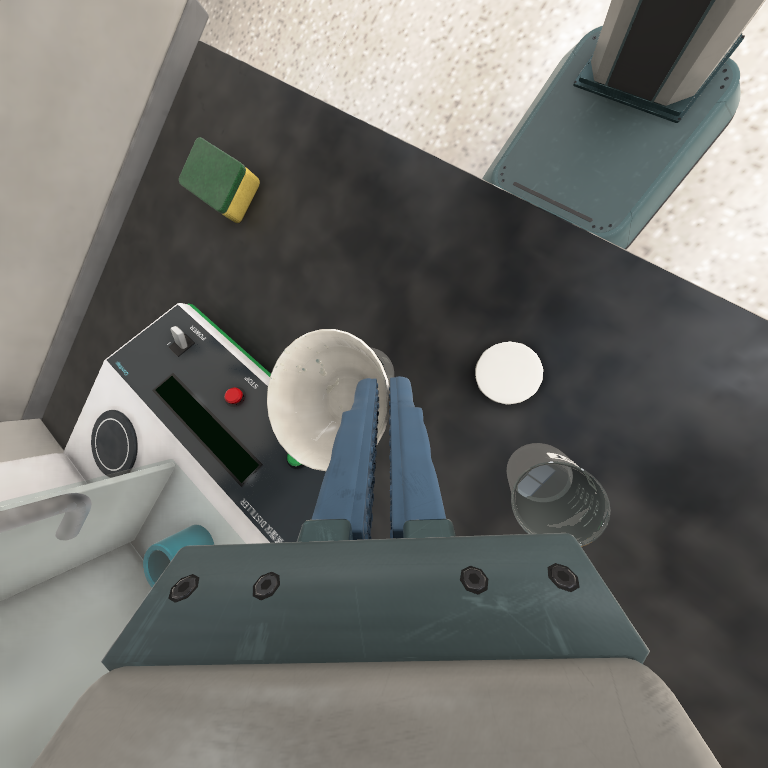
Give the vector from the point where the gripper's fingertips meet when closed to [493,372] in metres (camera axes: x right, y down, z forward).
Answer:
(0.105, -0.015, 0.111)

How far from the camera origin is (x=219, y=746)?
3.4 cm

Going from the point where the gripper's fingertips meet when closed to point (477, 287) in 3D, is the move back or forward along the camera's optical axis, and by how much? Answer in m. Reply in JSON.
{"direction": "forward", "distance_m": 0.128}

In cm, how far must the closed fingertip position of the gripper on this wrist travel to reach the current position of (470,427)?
16.5

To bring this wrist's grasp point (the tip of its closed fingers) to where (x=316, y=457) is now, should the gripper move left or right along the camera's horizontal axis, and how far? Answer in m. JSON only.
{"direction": "left", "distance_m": 0.042}

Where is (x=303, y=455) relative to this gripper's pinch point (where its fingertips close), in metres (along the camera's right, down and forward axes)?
(-0.050, 0.040, 0.012)

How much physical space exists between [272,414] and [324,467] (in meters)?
0.049

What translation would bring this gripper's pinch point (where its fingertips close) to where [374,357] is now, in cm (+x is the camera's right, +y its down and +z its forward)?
(-0.5, -1.9, -0.8)

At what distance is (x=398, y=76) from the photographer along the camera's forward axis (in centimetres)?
122.5

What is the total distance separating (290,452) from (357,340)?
0.265ft

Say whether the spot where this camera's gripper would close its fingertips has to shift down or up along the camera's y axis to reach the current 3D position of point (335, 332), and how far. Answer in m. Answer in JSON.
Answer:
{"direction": "up", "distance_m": 0.034}

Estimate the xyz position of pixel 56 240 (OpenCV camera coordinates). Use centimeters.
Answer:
(-52.6, -23.1, 46.6)

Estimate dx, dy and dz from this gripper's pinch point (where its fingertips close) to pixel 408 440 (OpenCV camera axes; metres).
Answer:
(0.009, 0.017, -0.062)

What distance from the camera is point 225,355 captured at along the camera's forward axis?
0.354m

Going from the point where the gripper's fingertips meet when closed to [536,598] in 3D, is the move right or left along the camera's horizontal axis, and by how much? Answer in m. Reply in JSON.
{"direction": "right", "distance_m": 0.025}

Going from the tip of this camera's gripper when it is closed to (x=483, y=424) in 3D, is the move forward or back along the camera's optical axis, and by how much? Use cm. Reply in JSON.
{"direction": "forward", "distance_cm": 12.8}

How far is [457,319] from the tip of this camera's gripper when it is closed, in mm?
171

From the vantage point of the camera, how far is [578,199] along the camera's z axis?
79.7 centimetres

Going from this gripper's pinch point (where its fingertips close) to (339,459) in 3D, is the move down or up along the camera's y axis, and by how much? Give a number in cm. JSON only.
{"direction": "down", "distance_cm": 2.2}
